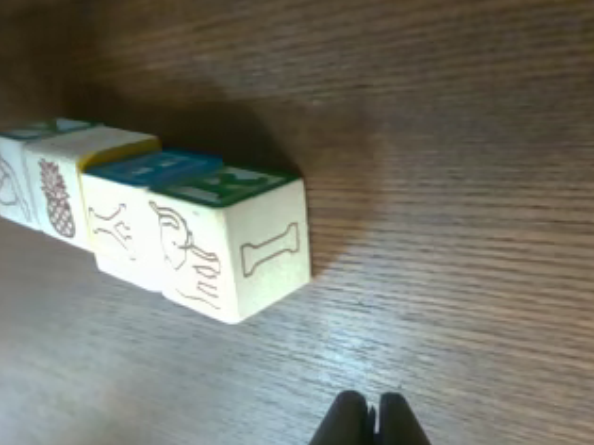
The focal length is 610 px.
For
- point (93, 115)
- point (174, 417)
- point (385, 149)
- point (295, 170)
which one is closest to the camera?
point (385, 149)

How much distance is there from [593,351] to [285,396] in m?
0.105

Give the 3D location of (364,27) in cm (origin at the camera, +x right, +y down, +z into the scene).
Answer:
(1.6, -4.5, 13.7)

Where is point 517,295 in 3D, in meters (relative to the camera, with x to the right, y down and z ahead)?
(0.049, 0.016, 0.131)

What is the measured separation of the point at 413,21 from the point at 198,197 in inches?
2.61

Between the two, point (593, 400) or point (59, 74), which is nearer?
point (593, 400)

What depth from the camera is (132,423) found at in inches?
11.02

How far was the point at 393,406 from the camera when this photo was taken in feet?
0.283

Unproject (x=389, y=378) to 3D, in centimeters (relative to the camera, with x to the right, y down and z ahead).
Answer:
(2.5, 4.2, 16.6)

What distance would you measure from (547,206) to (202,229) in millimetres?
79

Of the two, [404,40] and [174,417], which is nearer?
[404,40]

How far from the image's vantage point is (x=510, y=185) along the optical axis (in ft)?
0.409

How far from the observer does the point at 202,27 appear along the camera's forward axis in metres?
0.173

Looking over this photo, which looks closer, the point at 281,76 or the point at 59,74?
the point at 281,76

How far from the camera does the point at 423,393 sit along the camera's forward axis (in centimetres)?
15.9

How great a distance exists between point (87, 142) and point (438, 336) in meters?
0.122

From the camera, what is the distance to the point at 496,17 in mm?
116

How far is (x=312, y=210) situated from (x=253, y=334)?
5.6cm

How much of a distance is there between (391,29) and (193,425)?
176 mm

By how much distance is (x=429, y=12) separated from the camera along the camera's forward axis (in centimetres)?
12.5

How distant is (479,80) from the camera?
0.400 feet

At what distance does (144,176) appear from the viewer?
0.562 feet

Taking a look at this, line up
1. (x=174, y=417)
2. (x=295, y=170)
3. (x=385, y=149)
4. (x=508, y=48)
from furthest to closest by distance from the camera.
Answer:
(x=174, y=417), (x=295, y=170), (x=385, y=149), (x=508, y=48)
